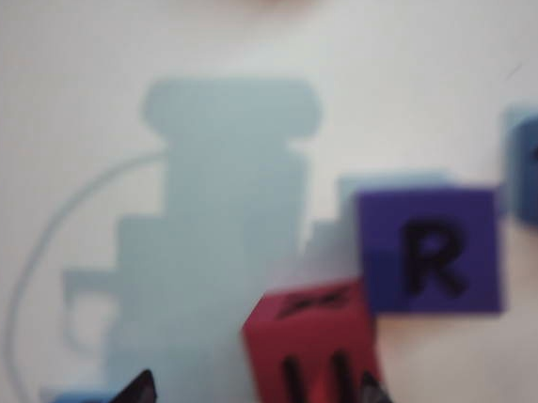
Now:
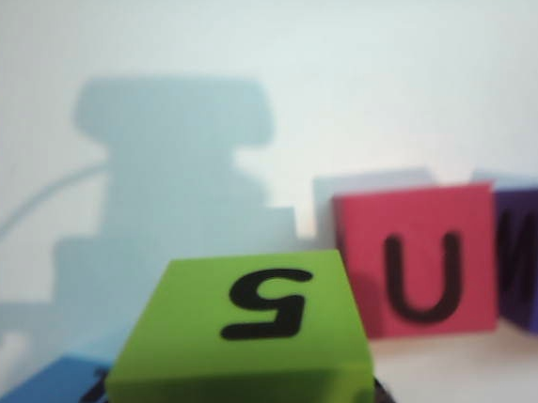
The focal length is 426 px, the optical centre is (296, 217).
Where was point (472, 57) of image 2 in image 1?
[312, 66]
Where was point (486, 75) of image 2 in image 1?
[329, 78]
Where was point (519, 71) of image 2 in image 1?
[359, 66]
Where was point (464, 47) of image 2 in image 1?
[301, 58]
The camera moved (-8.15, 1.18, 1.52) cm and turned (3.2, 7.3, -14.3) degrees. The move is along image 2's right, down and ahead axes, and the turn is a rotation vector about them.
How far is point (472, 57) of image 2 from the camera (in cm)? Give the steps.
Same point in image 1: (312, 66)
Lens distortion: small
With the camera's turn undone = (312, 66) rotated by (-3.2, -7.3, 14.3) degrees = (292, 94)
Disparity in x = 292 - 472 = -180 px
Pixels from centre = 292 - 296 = -4 px
Depth = (focal length * move right - pixels from centre * move ahead) / disparity = (426 * (-8.15) - (-4) * 1.52) / (-180) = (-3471.9 - (-6.08)) / (-180) = -3465.82 / (-180) = 19.3 cm
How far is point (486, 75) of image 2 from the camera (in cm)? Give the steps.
Same point in image 1: (329, 78)
Lens distortion: small
With the camera's turn undone = (329, 78) rotated by (-3.2, -7.3, 14.3) degrees = (305, 110)
Disparity in x = 305 - 486 = -181 px
Pixels from centre = 305 - 296 = 9 px
Depth = (focal length * move right - pixels from centre * move ahead) / disparity = (426 * (-8.15) - 9 * 1.52) / (-181) = (-3471.9 - 13.68) / (-181) = -3485.58 / (-181) = 19.3 cm
